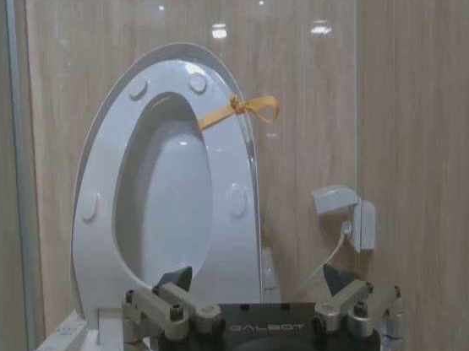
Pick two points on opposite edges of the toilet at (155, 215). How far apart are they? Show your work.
True size ≈ 37.0 cm
Endpoints: (73, 219), (258, 211)
Apparent size = √((258 − 73)² + (219 − 211)²) = 185 px
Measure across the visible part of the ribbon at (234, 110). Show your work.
True size ≈ 14.2 cm
Endpoints: (209, 113), (279, 106)
Apparent size = √((279 − 209)² + (113 − 106)²) = 70 px
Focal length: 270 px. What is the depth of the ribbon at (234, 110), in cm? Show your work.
Depth = focal length × true size ÷ apparent size = 270 × 14.2 ÷ 70 = 54.8 cm
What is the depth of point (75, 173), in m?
0.866
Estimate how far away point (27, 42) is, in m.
0.878
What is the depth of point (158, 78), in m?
0.579
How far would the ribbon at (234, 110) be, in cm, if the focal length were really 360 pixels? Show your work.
Depth = focal length × true size ÷ apparent size = 360 × 14.2 ÷ 70 = 73.0 cm
